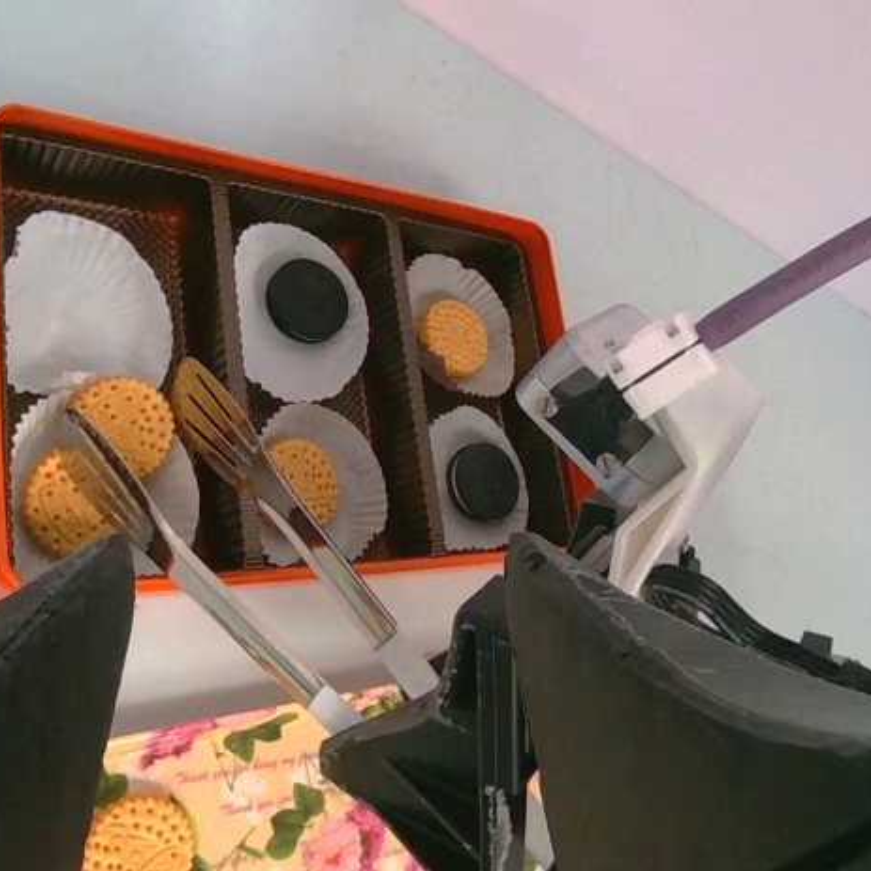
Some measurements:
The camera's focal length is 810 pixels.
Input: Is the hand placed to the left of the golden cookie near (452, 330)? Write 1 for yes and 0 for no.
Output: 1
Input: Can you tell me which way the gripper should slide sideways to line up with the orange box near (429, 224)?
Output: right
